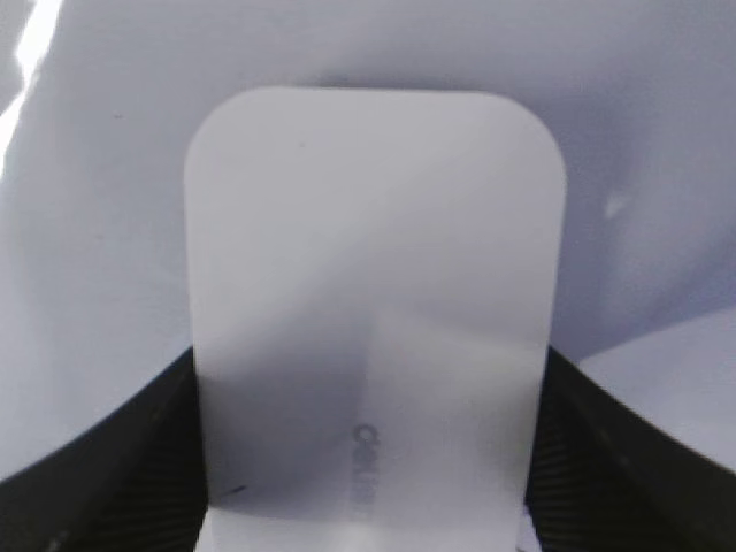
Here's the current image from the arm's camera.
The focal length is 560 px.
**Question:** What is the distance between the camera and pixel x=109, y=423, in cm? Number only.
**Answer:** 8.5

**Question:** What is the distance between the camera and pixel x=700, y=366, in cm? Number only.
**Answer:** 13.3

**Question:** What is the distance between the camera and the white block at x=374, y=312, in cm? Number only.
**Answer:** 9.6

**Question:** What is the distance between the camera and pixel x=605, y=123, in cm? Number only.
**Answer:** 11.4

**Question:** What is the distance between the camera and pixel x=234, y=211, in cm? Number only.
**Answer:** 9.3

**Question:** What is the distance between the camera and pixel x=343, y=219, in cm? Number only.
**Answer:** 9.2

